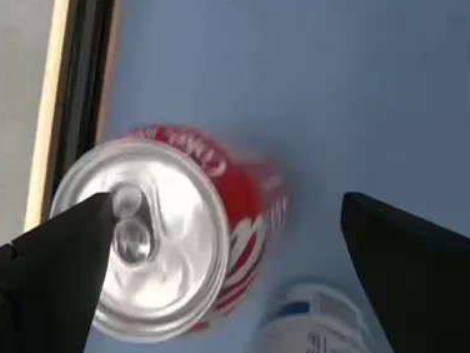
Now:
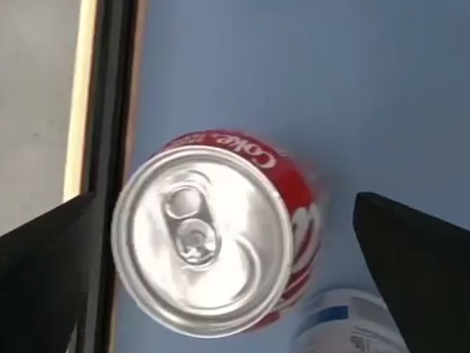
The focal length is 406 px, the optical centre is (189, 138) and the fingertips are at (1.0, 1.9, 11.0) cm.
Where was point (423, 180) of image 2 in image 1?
[393, 182]
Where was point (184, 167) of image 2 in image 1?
[129, 163]
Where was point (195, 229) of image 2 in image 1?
[133, 227]
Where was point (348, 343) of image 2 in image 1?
[305, 340]
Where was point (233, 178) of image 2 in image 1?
[179, 180]
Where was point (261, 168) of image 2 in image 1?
[209, 174]
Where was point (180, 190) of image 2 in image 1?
[122, 188]
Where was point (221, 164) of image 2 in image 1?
[170, 164]
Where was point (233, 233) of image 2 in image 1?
[170, 237]
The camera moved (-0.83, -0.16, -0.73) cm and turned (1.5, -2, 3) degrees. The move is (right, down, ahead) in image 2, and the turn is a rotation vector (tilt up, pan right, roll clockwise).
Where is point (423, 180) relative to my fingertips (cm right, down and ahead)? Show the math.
In image 1: (393, 182)
Lens distortion: small
Corrected for the turn = (393, 182) rotated by (-1.5, 2, -3) degrees = (414, 182)
Disparity in x = 414 - 423 = -9 px, too small to triangulate
Depth by eye ≈ 19.9 cm
Right of the camera = (x - centre x) * depth / focal length = (423 - 189) * 19.9 / 406 = 11.5 cm
Down from the camera = (y - centre y) * depth / focal length = (180 - 138) * 19.9 / 406 = 2.1 cm
From the fingertips = (right, down, depth) - fingertips = (11.5, 2.1, 19.9) - (1.0, 1.9, 11.0) = (10.5, 0.2, 8.9) cm
Between the fingers? no
